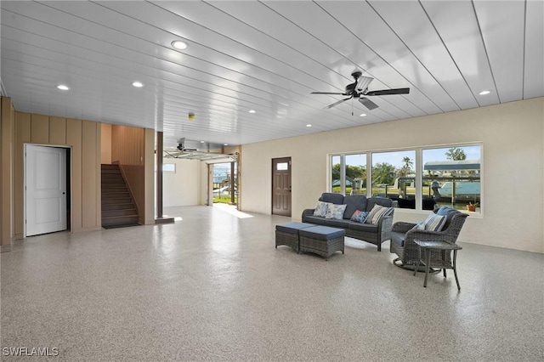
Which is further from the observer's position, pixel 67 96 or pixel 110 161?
pixel 110 161

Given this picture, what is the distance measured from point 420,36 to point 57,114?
6.90m

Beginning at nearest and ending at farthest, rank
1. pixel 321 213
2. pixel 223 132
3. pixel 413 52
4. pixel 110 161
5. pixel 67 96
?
1. pixel 413 52
2. pixel 67 96
3. pixel 321 213
4. pixel 223 132
5. pixel 110 161

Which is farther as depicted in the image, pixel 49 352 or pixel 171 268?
pixel 171 268

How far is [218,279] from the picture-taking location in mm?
3457

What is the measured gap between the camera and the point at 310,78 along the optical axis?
12.8 feet

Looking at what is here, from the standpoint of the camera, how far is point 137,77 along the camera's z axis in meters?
3.83

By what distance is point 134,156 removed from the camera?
826 centimetres

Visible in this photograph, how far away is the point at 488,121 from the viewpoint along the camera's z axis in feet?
17.3

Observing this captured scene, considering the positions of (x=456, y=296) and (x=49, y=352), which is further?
(x=456, y=296)

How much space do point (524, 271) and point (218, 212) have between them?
334 inches

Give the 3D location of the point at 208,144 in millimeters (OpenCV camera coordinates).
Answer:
(-2532, -1444, 10867)

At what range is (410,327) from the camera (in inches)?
94.3

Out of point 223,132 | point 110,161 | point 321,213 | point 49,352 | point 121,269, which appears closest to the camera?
point 49,352

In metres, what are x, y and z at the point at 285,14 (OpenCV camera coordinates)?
(0.12, -1.48, 2.41)

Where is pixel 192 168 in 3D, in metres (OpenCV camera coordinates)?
(-3.89, -0.60, 13.30)

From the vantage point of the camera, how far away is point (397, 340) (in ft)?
7.27

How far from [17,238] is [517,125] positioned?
32.8ft

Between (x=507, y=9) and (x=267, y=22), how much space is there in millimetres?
2095

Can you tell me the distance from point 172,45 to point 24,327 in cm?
299

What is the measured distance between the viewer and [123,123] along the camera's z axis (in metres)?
6.82

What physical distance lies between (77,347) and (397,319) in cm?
270

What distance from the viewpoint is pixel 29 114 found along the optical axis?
19.0ft
